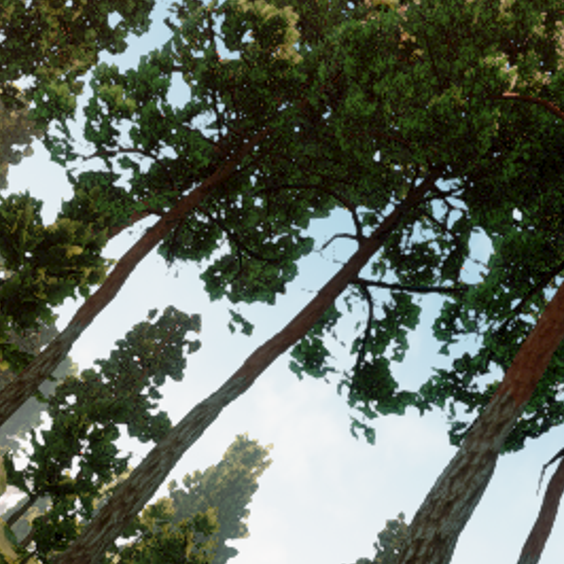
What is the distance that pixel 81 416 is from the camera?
31552mm

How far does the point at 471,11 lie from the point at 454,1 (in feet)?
2.22

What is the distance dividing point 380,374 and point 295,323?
3.37 m

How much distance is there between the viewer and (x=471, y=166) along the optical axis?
18210 millimetres

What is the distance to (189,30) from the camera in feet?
74.2

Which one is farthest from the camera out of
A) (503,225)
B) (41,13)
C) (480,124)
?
(41,13)

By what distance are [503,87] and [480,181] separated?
152 inches

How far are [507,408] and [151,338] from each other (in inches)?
2234

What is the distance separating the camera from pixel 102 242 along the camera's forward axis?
102ft

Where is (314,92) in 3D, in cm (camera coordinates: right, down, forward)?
(93, -480, 1999)

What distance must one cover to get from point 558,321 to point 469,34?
46.7ft

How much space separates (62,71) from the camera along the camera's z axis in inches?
1310

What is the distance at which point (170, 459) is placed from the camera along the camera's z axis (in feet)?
55.0

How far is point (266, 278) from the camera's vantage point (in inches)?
1816

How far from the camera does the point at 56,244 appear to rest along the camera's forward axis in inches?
1187

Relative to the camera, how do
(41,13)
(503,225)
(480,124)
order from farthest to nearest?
(41,13) > (503,225) > (480,124)

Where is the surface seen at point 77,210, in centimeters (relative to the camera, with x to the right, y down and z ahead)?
(-913, -276, 3225)

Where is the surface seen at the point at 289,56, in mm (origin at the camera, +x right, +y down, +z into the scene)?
(248, -5873, 20663)

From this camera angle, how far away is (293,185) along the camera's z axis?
22.4 metres

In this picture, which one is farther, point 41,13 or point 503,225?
point 41,13

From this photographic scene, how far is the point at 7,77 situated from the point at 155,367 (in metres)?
29.6
